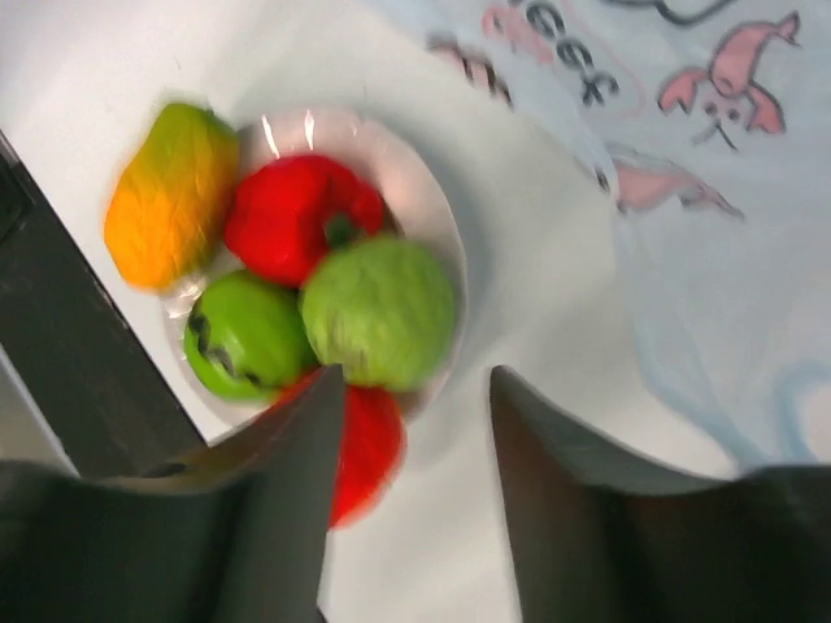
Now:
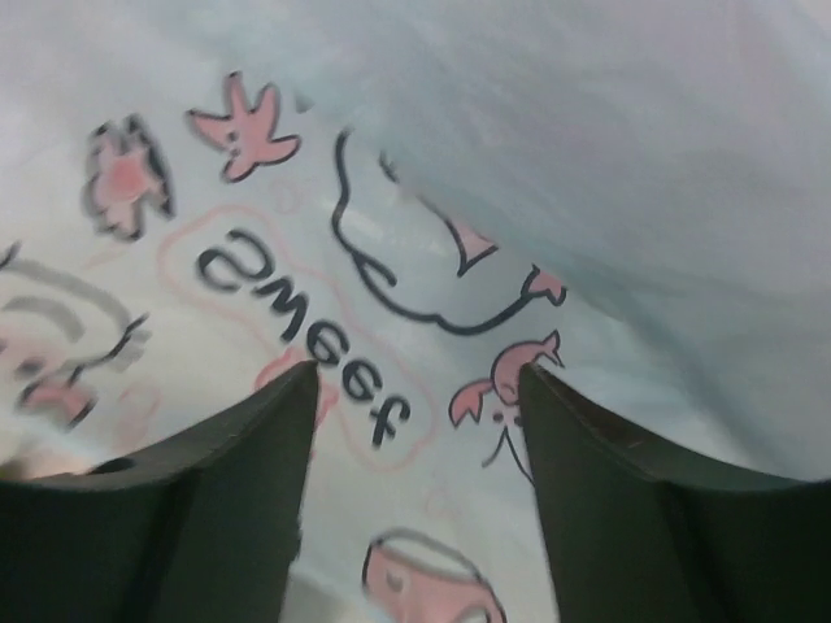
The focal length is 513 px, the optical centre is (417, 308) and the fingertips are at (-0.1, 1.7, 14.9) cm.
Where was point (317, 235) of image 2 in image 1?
out of view
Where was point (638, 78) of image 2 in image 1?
out of view
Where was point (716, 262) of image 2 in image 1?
out of view
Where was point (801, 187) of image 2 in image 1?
out of view
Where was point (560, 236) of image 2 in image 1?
out of view
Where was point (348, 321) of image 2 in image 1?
[564, 7]
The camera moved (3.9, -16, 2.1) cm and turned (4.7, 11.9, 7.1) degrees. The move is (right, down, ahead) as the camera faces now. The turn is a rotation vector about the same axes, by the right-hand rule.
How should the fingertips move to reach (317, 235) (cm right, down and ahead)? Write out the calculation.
In image 1: out of view, so can't triangulate
Depth by eye: about 29.5 cm
Right of the camera = (x - centre x) * depth / focal length = (317 - 417) * 29.5 / 513 = -5.8 cm
Down from the camera = (y - centre y) * depth / focal length = (235 - 308) * 29.5 / 513 = -4.2 cm
Offset = (right, down, depth) - fingertips = (-5.8, -4.2, 29.5) - (-0.1, 1.7, 14.9) = (-5.7, -5.9, 14.6) cm
Between the fingers? no
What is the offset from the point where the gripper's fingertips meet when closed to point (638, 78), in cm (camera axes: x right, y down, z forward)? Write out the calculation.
In image 1: out of view, so can't triangulate
Depth by eye: about 26.6 cm
Right of the camera: about 11.6 cm
Down from the camera: about -12.0 cm
Offset = (right, down, depth) - fingertips = (11.6, -12.0, 26.6) - (-0.1, 1.7, 14.9) = (11.7, -13.7, 11.7) cm
Between the fingers? no
